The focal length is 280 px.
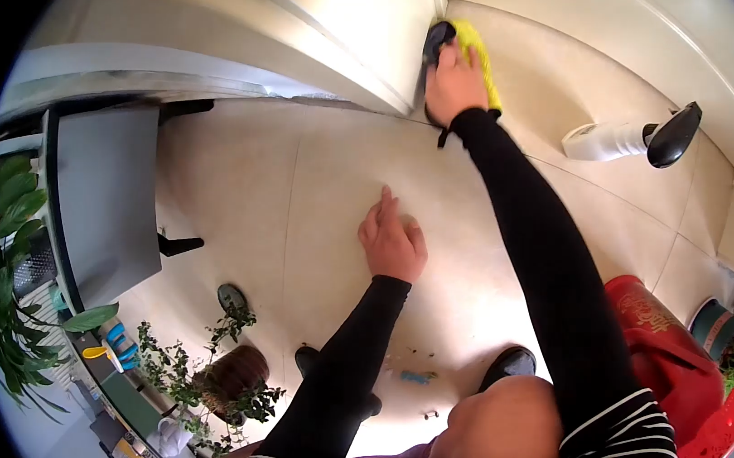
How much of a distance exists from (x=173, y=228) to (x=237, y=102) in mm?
430

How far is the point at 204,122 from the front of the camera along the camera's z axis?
1.826 ft

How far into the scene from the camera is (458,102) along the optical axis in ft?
1.105

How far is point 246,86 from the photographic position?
1.053ft

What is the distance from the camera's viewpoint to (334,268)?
559 mm

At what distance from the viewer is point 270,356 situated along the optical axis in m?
0.683

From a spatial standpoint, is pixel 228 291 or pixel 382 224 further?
pixel 228 291

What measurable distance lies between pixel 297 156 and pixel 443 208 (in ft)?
0.947

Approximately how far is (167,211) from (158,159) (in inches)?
6.19

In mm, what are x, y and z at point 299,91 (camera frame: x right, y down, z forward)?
(-101, -201, 361)

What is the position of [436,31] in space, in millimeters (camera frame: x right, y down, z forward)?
(94, -303, 335)

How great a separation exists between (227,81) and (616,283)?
707 mm

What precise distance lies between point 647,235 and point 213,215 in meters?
0.942

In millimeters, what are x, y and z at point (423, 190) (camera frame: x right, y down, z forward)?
(95, -66, 463)

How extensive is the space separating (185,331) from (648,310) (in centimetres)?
122.3

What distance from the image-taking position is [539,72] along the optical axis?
13.23 inches

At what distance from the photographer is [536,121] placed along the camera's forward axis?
36.8 cm

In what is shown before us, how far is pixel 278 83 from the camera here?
35.9 cm

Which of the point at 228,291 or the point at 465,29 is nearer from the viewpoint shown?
the point at 465,29

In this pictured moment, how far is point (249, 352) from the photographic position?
68.1 cm
